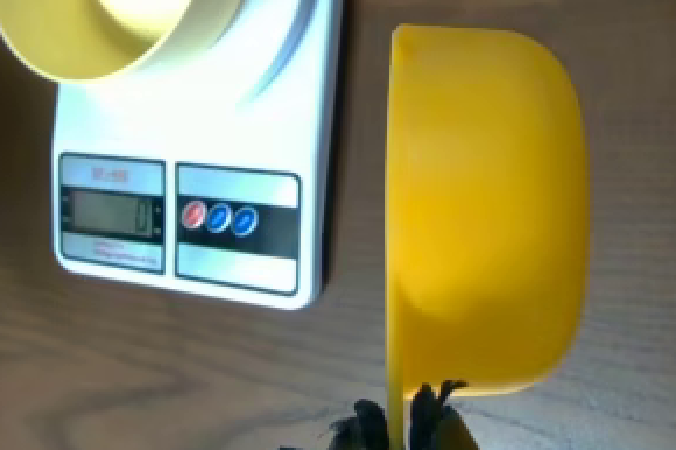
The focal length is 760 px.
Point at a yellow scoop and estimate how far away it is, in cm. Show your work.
Position in the image: (486, 145)
Endpoints: (488, 31), (488, 392)
Size in pixels = 392 - 31 = 361 px
Real size ≈ 5.0 cm
Depth = focal length · real size / size in pixels = 760 · 5.0 / 361 = 10.5 cm
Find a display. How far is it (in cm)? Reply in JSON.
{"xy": [108, 213], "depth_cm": 37.5}
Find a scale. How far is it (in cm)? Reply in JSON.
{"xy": [189, 138], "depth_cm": 35.1}
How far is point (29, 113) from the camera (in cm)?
42.1
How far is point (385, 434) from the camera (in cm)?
9.0
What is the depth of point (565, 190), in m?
0.101
